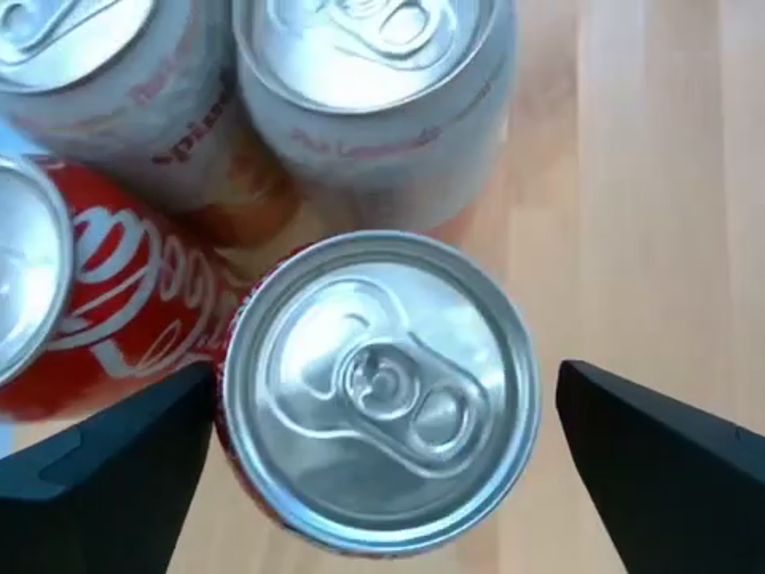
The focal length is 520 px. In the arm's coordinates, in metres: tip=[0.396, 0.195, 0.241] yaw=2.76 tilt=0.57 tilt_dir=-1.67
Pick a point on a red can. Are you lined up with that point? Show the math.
Red can: pixel (375, 391)
Going straight down, the gripper lands at: (380, 382)
Offset right in the image ≈ 0.001 m
Offset up in the image ≈ -0.002 m
Image right, in the arm's axes = (cos(yaw), sin(yaw)) = (cos(2.76), sin(2.76)) = (-0.928, 0.372)
Image up, in the arm's axes = (-sin(yaw), cos(yaw)) = (-0.372, -0.928)
Move = offset right * image right + offset up * image up = 0.001 * (-0.928, 0.372) + (-0.002) * (-0.372, -0.928) = (0.000, 0.002) m
New position = tip + move = (0.396, 0.195) + (0.000, 0.002) = (0.396, 0.197) m
Length of the move = sqrt(0.000^2 + 0.002^2) = 0.002 m
Lined up (within 0.02 m)? 0.002 < 0.02, so yes
